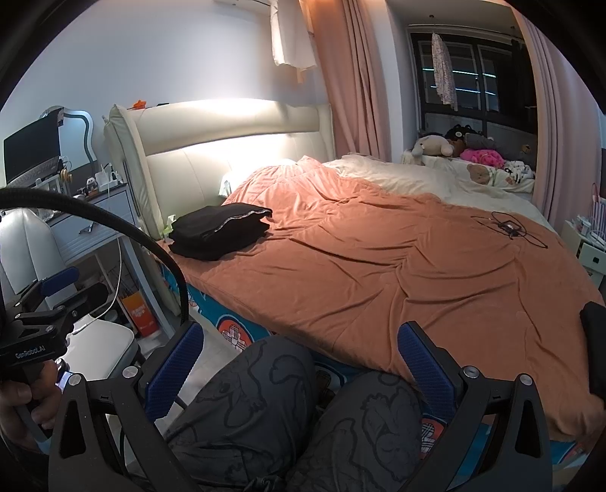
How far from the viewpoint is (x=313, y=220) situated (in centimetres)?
96.6

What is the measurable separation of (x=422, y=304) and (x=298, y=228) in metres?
0.566

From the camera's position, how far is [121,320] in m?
0.954

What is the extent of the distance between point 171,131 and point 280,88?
102.7 centimetres

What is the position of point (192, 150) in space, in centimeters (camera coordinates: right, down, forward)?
(-56.3, -52.0, 107.0)

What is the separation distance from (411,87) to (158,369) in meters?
2.476

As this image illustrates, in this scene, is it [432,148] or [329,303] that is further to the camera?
[432,148]

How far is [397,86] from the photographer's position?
4.696 feet

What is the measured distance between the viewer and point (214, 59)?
1125 mm

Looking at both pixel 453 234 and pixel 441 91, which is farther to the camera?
pixel 441 91

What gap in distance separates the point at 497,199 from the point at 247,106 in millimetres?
1676

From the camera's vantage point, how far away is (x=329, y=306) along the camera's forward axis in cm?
43.0

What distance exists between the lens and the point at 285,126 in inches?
61.07

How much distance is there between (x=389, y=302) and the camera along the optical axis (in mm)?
418

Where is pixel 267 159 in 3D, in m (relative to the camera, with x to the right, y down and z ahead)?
(-0.205, -0.587, 1.453)

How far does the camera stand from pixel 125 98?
84.4 cm

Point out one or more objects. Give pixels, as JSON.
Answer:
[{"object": "dark cloth", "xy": [596, 340]}, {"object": "white chair", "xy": [97, 344]}]

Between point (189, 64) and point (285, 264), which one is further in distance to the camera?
point (189, 64)
